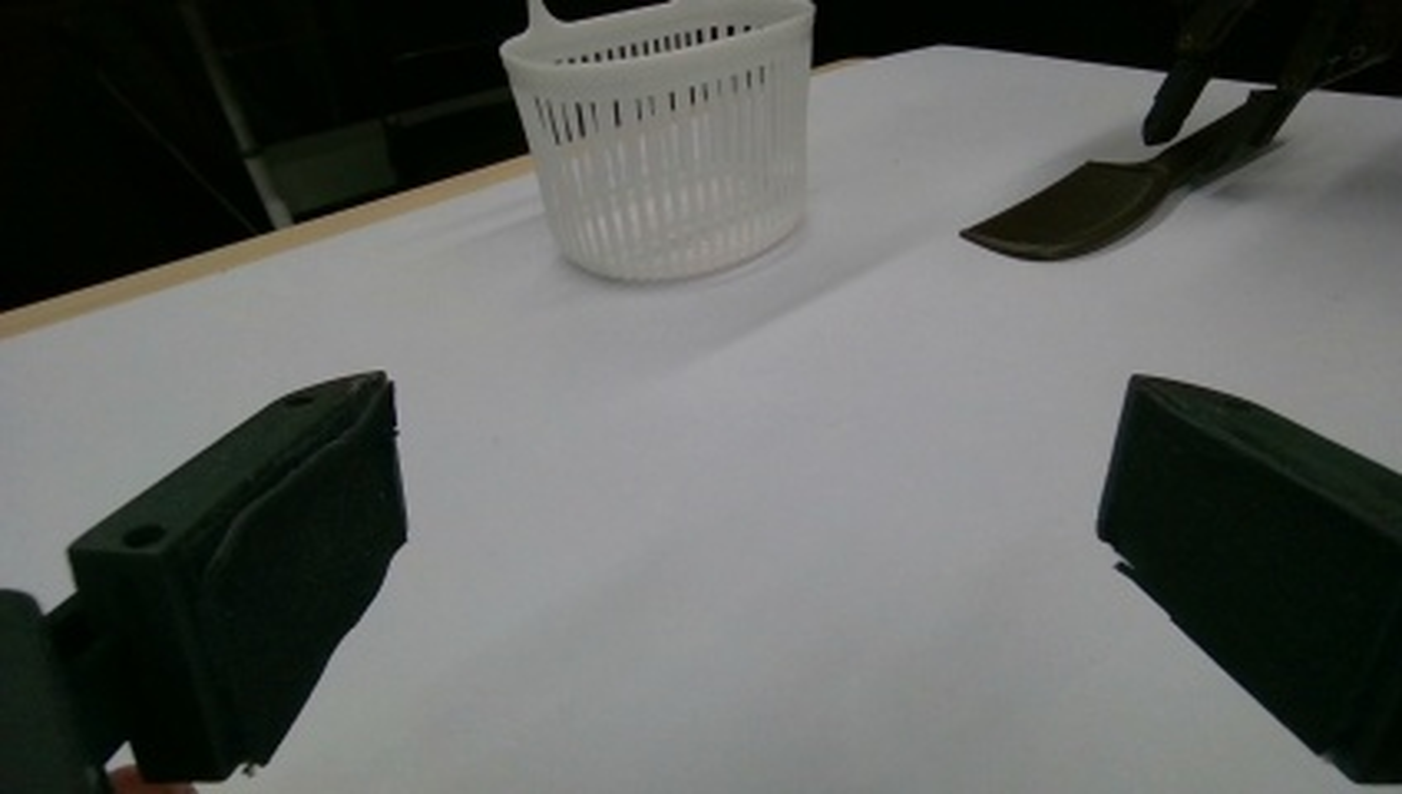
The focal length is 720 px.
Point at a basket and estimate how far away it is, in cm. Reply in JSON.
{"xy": [659, 90], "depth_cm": 27.1}
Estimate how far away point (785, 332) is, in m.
0.281
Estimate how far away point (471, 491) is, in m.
0.221
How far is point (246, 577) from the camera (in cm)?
6.2
